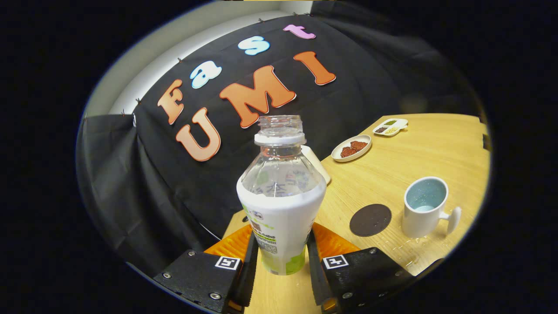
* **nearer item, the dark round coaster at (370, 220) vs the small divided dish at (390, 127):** the dark round coaster
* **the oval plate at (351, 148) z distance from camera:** 0.559 m
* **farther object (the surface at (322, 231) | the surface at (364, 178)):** the surface at (364, 178)
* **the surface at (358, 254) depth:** 0.064 m
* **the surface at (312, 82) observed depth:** 0.627 m
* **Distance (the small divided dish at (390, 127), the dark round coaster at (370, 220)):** 0.510 m
